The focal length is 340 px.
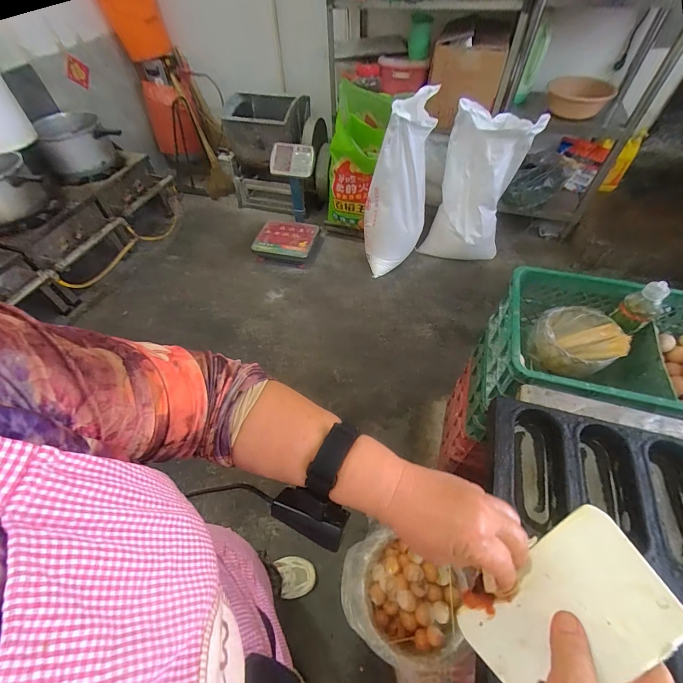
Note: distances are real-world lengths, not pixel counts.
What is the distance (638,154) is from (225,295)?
250.3cm

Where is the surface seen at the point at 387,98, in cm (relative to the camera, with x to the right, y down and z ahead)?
(22.0, -117.3, 163.1)

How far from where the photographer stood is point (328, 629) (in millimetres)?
982

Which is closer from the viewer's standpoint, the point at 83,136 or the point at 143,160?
the point at 83,136

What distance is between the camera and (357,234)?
2010 millimetres

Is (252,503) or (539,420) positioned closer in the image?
(539,420)

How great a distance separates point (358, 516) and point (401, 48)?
2205mm

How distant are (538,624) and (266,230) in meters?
2.05

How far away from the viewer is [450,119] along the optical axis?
1712 mm

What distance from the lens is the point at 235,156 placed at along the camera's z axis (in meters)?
2.04

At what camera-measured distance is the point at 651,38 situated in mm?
1573

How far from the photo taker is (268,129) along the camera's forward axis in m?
1.75

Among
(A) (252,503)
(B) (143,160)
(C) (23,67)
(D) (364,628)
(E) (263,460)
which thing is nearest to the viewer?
(E) (263,460)

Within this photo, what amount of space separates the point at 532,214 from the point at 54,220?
2462 mm

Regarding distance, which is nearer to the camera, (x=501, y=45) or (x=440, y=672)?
(x=440, y=672)

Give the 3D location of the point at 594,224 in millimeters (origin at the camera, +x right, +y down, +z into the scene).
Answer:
(1329, -616, 1772)

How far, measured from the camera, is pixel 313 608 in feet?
3.29

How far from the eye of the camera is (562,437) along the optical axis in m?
0.53

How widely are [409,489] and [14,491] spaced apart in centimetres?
24.7

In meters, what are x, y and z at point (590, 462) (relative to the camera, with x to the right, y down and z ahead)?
(0.395, 0.191, 0.534)

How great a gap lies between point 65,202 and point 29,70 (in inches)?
20.45

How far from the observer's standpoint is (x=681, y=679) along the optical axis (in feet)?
1.17

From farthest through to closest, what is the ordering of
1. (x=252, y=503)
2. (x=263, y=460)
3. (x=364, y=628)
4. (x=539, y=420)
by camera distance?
(x=252, y=503)
(x=364, y=628)
(x=539, y=420)
(x=263, y=460)
